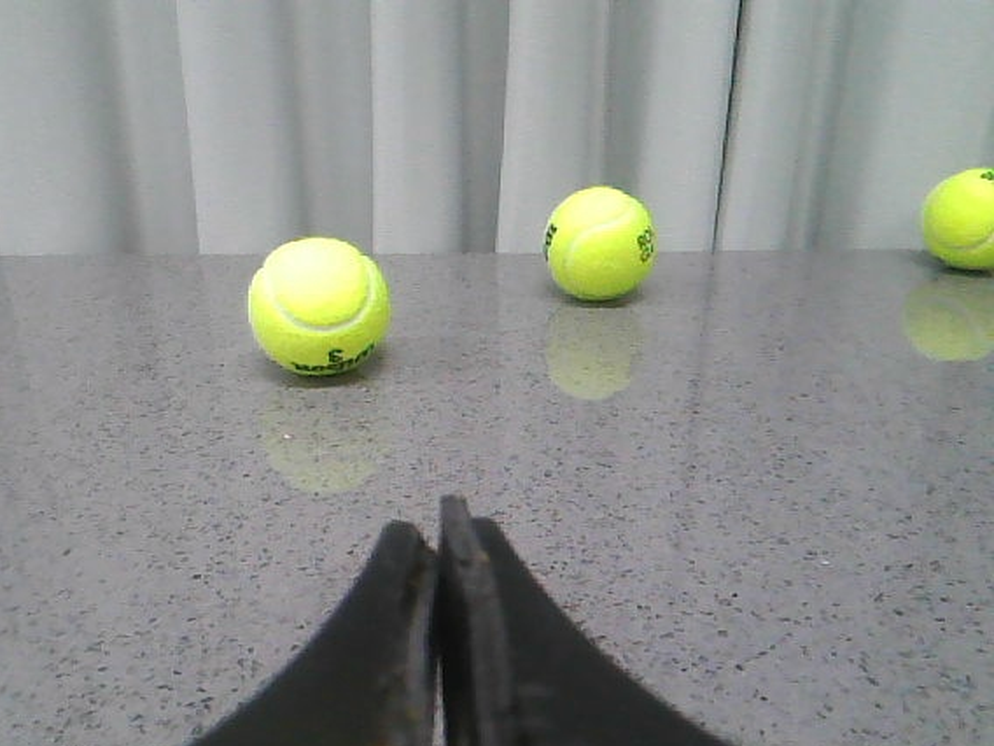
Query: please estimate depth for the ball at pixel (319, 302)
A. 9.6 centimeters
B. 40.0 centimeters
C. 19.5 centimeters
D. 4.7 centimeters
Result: B.
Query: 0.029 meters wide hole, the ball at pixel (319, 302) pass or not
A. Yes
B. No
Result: B.
